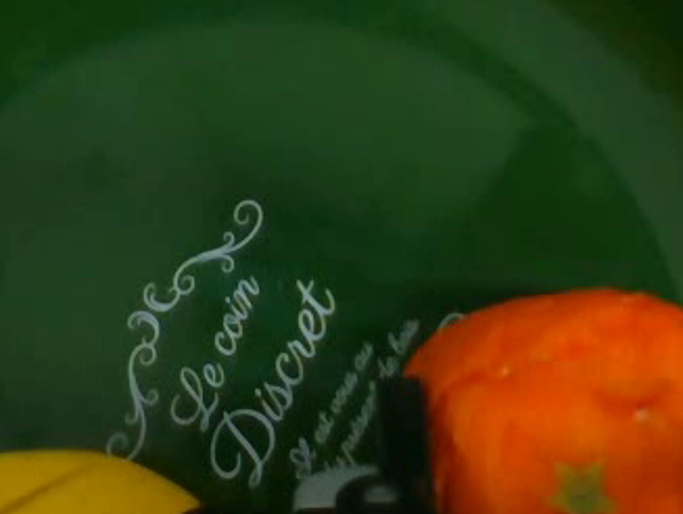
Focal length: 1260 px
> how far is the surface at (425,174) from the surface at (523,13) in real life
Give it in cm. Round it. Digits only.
3
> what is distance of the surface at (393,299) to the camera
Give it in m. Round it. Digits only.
0.23
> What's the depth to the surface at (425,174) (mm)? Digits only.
233
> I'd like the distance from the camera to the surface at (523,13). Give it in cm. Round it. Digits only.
23
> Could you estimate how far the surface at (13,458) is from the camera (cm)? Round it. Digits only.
19
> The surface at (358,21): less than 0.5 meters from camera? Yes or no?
Yes
